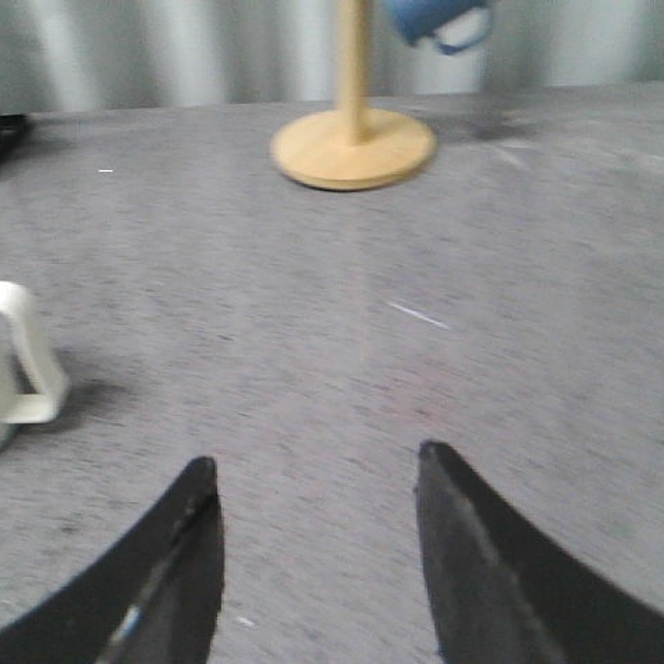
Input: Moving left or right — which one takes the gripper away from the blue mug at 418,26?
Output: left
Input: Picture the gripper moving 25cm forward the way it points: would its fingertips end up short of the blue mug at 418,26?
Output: yes
